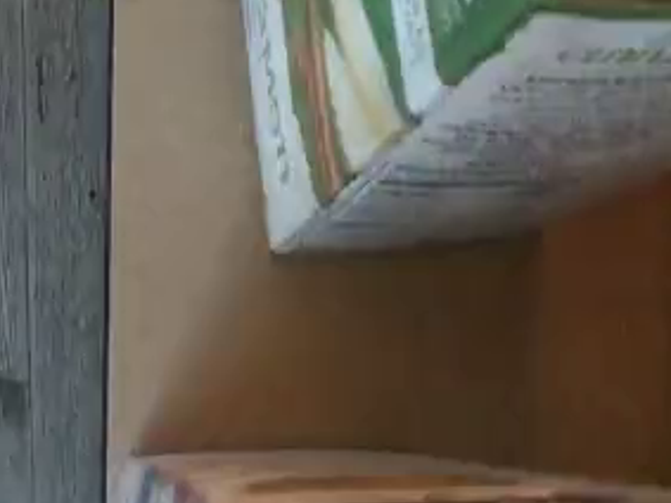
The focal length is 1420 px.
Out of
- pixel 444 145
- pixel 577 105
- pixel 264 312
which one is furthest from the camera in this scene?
pixel 264 312

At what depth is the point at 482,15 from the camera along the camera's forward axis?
0.488ft

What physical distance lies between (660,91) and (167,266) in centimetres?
17.8

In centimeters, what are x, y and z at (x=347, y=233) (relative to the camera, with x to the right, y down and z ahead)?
(0.2, -0.4, 29.0)

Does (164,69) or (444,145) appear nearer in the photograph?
(444,145)

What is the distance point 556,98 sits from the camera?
0.563 ft

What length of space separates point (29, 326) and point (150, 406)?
8.9cm

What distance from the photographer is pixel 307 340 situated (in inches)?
13.09

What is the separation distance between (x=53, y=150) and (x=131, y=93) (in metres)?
0.082

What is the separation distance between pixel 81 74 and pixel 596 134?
9.74 inches

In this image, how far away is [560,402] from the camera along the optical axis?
339 mm

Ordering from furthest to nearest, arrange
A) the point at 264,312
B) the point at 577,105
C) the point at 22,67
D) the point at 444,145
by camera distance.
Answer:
the point at 22,67 > the point at 264,312 > the point at 444,145 > the point at 577,105

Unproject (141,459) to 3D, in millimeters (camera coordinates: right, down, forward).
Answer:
(-43, 46, 311)

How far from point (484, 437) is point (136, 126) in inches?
4.30

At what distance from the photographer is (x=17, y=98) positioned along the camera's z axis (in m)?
0.411

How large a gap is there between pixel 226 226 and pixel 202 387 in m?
0.038

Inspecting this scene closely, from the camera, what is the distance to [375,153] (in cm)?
20.8

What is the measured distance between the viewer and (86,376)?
0.403m

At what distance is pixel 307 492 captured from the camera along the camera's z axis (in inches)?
5.62

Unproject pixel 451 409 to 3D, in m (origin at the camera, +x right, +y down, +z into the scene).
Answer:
(0.027, 0.037, 0.335)

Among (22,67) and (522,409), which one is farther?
(22,67)

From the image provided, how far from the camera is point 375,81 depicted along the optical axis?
0.652 feet

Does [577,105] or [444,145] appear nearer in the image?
[577,105]
